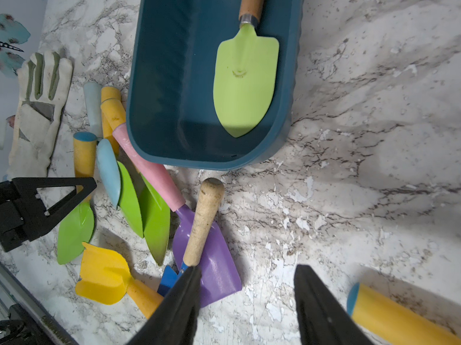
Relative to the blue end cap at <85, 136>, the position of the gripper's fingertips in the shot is lower.
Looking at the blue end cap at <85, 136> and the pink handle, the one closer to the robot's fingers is the pink handle.
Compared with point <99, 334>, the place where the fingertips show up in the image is higher.
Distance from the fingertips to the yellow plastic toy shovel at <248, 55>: 7.5 in.
